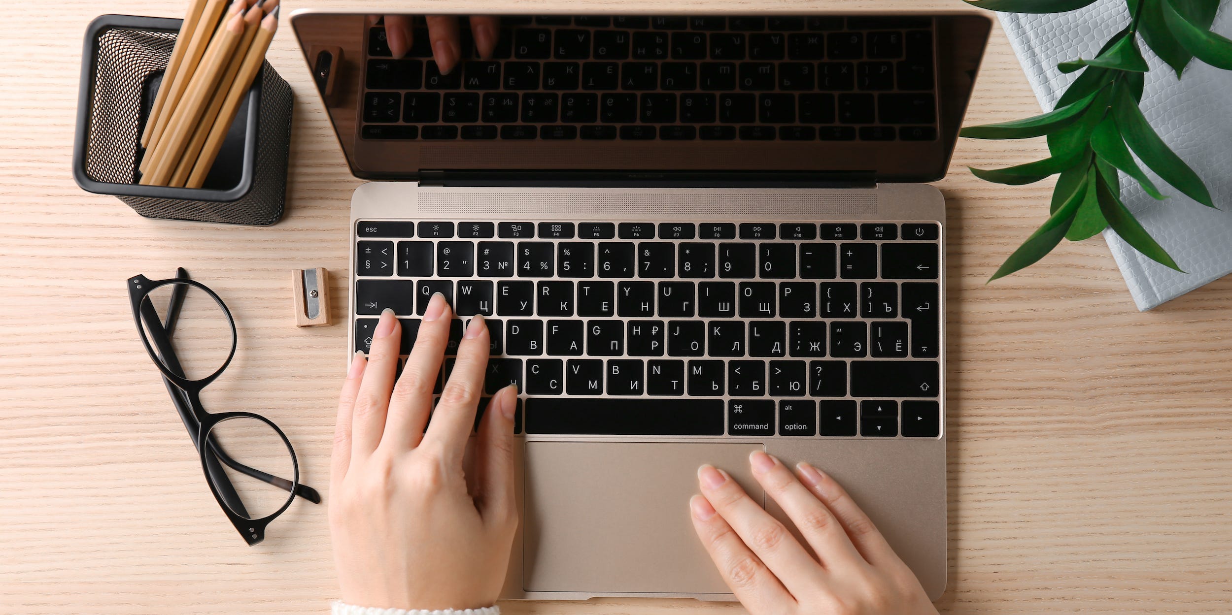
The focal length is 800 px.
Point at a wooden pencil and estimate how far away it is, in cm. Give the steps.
Position in the image: (235, 97)
Opposite edges: (192, 187), (279, 6)
Span in the image = sqrt((279 - 192)^2 + (187 - 6)^2) = 201 px
True span: about 8.6 cm
Distance from the camera = focal length * true span / span in the image = 800 * 8.6 / 201 = 34.2 cm
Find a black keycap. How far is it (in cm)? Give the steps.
Position in the image: (626, 417)
Opposite edges: (528, 415), (722, 417)
Span in the image = sqrt((722 - 528)^2 + (417 - 415)^2) = 194 px
True span: about 9.1 cm
Distance from the camera = focal length * true span / span in the image = 800 * 9.1 / 194 = 37.5 cm
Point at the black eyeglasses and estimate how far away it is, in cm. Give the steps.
Position in the image: (205, 426)
Opposite edges: (143, 275), (271, 519)
Span in the image = sqrt((271 - 143)^2 + (519 - 275)^2) = 276 px
True span: about 13.2 cm
Distance from the camera = focal length * true span / span in the image = 800 * 13.2 / 276 = 38.3 cm
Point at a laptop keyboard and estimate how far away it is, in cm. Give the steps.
Position in the image: (678, 319)
Opposite edges: (358, 289), (939, 348)
Span in the image = sqrt((939 - 358)^2 + (348 - 289)^2) = 584 px
True span: about 27.6 cm
Distance from the camera = focal length * true span / span in the image = 800 * 27.6 / 584 = 37.8 cm
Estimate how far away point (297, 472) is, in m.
0.379
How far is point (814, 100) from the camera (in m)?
0.347
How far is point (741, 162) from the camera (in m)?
0.376
